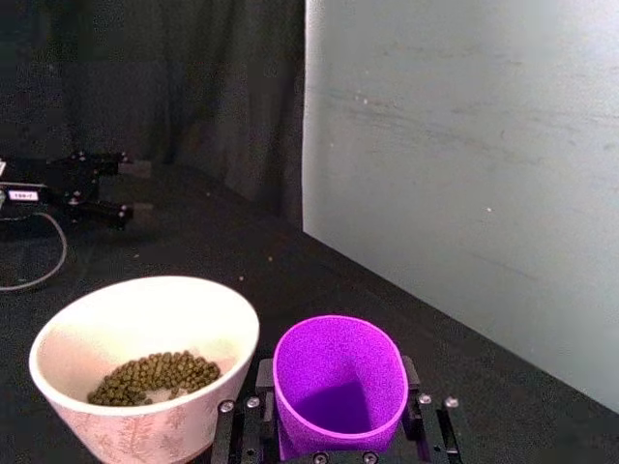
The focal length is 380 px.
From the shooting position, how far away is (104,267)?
455mm

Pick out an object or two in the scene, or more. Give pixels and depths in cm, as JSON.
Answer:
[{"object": "purple cup", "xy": [338, 387], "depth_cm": 16.4}, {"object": "black table", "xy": [290, 271], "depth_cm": 47.9}]

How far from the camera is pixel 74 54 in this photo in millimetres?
711

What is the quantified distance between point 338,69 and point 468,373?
0.721m

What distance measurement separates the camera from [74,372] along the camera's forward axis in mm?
245

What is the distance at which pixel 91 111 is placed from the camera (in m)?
0.763

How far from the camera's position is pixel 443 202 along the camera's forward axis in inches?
28.66

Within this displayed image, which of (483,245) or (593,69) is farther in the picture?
(483,245)

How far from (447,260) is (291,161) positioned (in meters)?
0.411

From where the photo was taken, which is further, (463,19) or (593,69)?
(463,19)

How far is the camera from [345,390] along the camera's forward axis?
16.4cm

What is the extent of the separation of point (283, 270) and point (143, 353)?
0.213 meters

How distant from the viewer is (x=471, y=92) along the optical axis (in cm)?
64.6

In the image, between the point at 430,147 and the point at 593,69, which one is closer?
the point at 593,69

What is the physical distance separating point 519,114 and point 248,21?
1.969ft

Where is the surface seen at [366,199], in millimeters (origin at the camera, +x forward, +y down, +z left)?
(879, -76, -132)

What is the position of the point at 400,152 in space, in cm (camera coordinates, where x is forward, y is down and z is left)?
(77.7, -16.4, -18.8)

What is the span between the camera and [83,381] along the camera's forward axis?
0.252 metres
